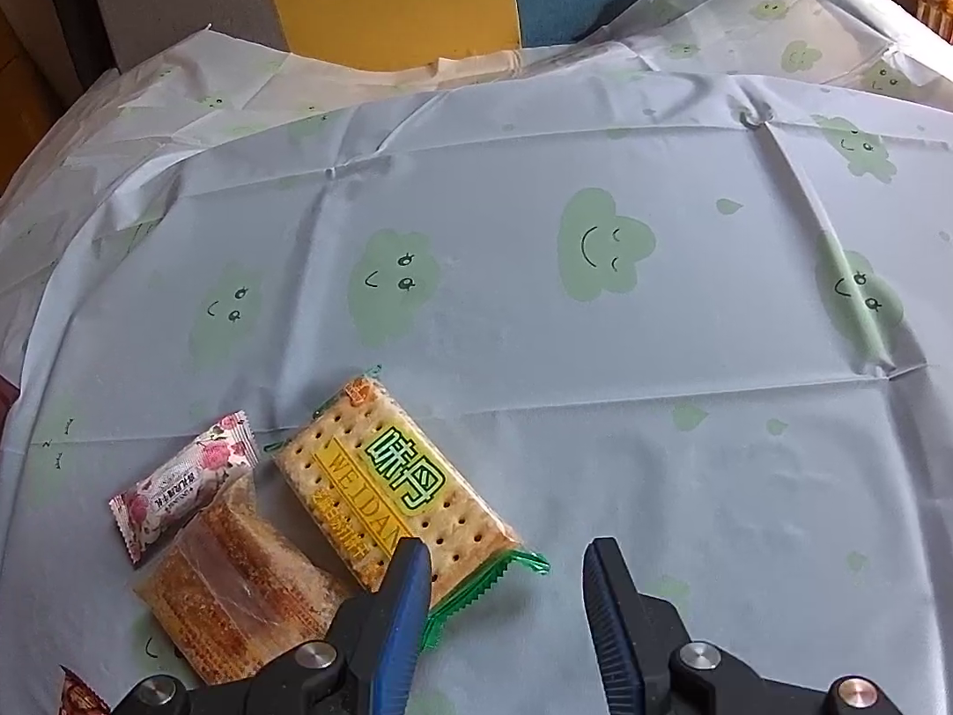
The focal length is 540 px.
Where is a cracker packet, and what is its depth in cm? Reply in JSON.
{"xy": [364, 467], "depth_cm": 18.2}
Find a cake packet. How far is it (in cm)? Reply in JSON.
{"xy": [153, 506], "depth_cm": 19.1}
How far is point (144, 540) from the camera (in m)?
0.190
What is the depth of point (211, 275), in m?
0.264
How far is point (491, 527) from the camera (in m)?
0.166
